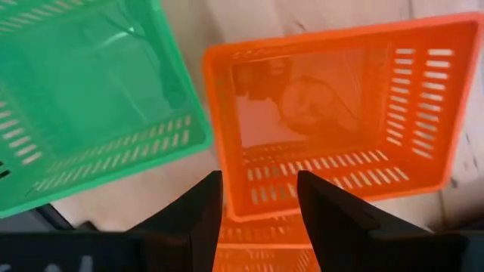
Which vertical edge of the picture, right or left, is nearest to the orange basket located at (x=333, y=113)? right
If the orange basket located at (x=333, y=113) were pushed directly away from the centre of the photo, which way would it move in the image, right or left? right
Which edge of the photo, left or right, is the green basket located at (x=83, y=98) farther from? right
